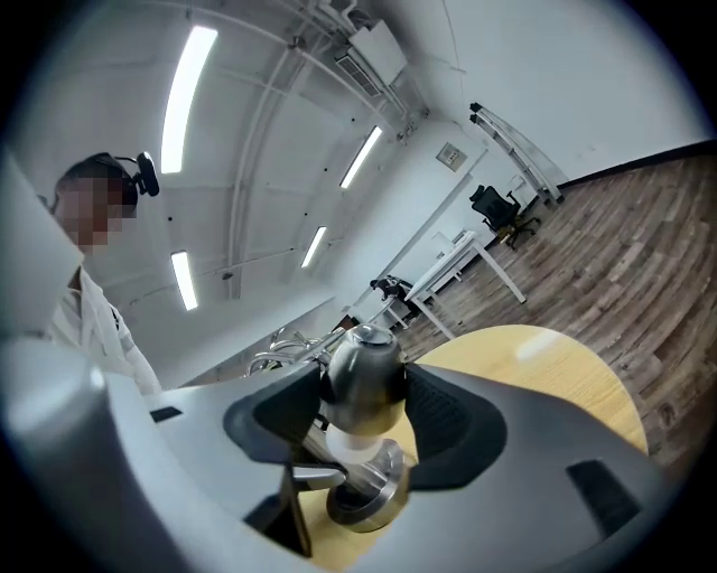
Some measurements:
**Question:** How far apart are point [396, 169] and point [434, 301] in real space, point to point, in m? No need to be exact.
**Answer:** approx 3.38 meters

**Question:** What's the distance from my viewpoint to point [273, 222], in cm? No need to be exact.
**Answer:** It's about 325 centimeters away.

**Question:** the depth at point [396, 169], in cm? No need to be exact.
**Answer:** I'd estimate 369 centimeters.

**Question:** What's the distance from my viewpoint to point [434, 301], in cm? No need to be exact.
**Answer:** Estimated at 382 centimeters.

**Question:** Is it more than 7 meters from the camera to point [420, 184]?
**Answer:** no

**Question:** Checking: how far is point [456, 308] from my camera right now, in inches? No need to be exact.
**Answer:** Somewhere near 95 inches.

